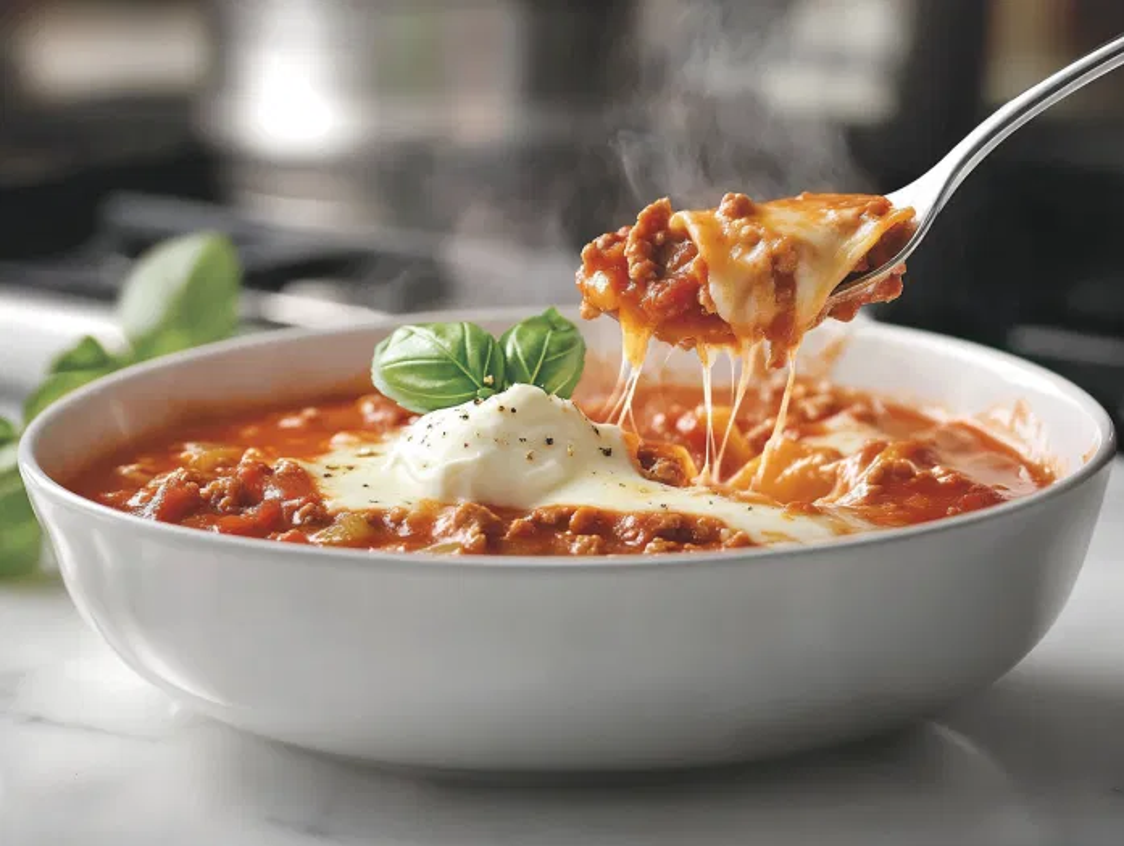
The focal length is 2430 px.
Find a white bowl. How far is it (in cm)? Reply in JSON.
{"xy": [568, 611], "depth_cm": 38.4}
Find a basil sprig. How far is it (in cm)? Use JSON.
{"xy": [476, 361], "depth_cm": 51.0}
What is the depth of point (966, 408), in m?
0.534
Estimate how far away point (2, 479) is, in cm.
51.6
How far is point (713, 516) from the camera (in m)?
0.448
